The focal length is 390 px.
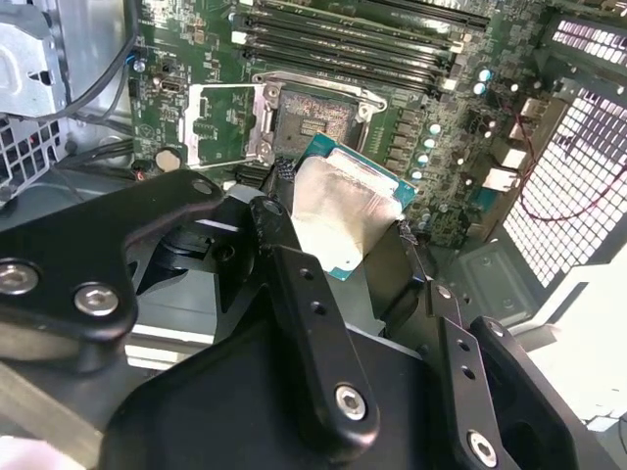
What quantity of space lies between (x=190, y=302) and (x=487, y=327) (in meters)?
0.196

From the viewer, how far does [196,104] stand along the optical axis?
297 millimetres

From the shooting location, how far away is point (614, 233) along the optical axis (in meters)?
0.200

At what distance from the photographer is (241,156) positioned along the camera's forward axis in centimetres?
32.4

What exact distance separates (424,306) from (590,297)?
0.175m

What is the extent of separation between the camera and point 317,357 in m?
0.066

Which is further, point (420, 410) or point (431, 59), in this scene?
point (431, 59)

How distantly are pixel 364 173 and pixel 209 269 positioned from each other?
0.216ft

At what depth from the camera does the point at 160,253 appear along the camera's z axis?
98mm

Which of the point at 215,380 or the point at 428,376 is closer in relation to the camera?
the point at 215,380

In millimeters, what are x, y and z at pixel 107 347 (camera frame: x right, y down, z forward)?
(-31, 17, 59)

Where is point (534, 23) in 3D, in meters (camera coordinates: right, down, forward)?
(0.152, -0.143, 0.261)

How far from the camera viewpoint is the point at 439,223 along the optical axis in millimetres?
358

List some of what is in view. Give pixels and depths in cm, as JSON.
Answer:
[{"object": "cpu cover", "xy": [263, 121], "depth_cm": 29.9}]

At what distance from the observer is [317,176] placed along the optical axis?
0.456 ft

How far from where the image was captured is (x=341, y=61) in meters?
0.278

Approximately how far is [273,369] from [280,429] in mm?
11
